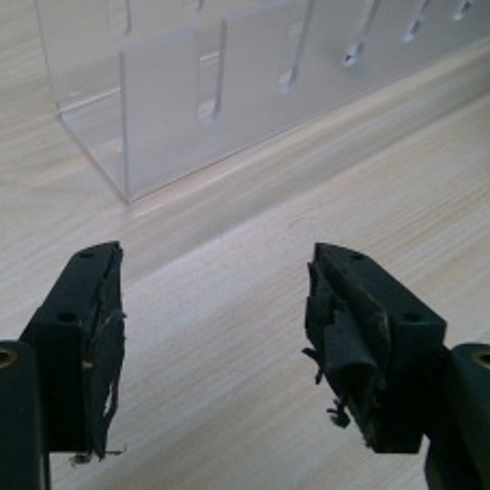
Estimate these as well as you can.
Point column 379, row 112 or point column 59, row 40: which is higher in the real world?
point column 59, row 40
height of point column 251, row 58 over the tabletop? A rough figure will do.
5cm
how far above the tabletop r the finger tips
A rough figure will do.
5cm
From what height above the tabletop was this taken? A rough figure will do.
15cm
